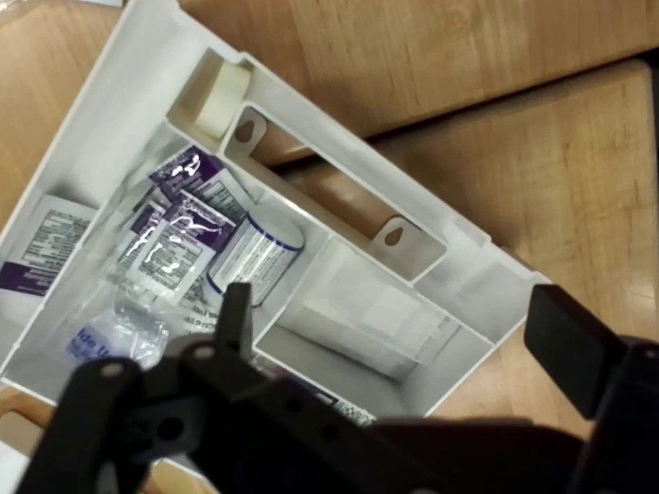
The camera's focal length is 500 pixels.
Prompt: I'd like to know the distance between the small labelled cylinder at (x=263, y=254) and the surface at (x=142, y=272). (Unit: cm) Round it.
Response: 7

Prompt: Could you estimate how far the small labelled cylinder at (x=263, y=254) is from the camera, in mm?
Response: 236

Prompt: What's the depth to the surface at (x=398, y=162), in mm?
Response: 262

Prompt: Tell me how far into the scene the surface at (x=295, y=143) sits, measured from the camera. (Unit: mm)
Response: 254

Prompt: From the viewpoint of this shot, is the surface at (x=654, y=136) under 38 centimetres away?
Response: Yes.

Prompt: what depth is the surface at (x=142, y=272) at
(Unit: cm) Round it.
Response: 26

